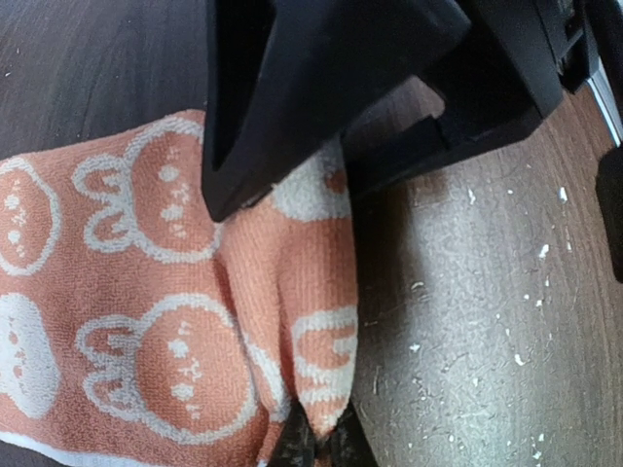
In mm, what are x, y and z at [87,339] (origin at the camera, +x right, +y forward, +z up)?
(-80, 90, -33)

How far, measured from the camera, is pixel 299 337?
0.079 m

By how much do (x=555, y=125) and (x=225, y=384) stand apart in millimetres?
190

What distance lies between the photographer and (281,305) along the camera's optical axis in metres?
0.084

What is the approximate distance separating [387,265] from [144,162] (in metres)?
0.093

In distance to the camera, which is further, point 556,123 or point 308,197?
point 556,123

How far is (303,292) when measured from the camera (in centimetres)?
7.9

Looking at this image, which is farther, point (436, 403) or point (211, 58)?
point (436, 403)

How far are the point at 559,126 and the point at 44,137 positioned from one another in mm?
270

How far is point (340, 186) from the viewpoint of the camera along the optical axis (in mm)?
82

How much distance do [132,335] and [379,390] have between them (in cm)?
8.6

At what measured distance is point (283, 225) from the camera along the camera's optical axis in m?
0.082

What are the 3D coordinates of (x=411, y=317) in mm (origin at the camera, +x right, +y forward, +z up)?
(32, 111, -26)

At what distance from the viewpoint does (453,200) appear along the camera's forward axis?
0.121 metres

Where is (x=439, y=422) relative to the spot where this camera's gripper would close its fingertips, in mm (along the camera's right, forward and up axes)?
(43, 10, -13)

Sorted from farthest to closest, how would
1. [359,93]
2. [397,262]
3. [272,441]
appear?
1. [397,262]
2. [272,441]
3. [359,93]

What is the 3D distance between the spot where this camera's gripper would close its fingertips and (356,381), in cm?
1.8

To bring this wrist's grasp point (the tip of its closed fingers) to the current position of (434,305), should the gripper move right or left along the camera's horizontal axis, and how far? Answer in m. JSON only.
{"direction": "right", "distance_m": 0.040}

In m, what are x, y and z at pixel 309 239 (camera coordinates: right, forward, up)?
(-0.003, 0.080, 0.001)

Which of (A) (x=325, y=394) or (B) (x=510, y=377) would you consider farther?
(B) (x=510, y=377)

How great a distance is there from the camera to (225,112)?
75 millimetres

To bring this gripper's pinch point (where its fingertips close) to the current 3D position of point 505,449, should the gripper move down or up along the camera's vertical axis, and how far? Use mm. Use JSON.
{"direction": "down", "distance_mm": 31}

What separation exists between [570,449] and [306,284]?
0.483 feet

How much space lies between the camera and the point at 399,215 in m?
0.119

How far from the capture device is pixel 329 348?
7.7 centimetres

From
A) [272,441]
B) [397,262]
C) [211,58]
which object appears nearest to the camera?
[211,58]

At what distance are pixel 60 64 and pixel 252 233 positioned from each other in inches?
7.12
